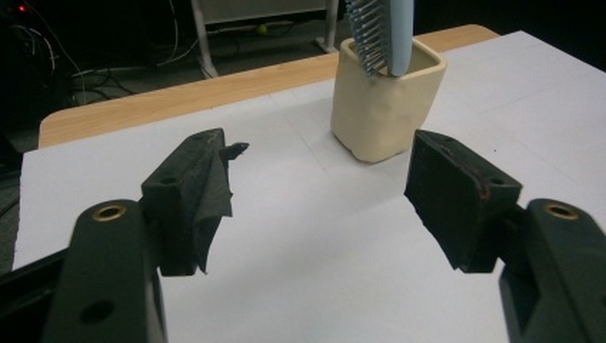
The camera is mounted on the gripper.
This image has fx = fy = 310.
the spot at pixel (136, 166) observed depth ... 32.2 cm
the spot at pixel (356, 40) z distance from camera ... 22.5 cm
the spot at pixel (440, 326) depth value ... 23.1 cm
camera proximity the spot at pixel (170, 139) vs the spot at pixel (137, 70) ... The spot at pixel (170, 139)
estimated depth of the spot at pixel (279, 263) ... 25.9 cm
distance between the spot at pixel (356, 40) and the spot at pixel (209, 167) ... 17.3 cm
